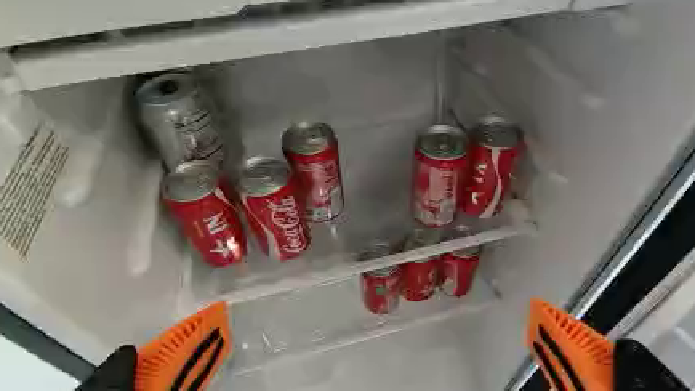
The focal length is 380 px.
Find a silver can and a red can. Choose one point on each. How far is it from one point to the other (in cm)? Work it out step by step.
Silver can: pixel (173, 100), depth ≈ 33.5 cm
Red can: pixel (208, 218), depth ≈ 35.4 cm
Gap across the image ≈ 10.7 cm
Depth gap = 35.4 - 33.5 = 1.9 cm
Total distance = √(gap across the image² + depth gap²) = √(10.7² + 1.9²) = 10.9 cm
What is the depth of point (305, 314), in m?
0.512
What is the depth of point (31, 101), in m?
0.220
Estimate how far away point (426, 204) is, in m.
0.411
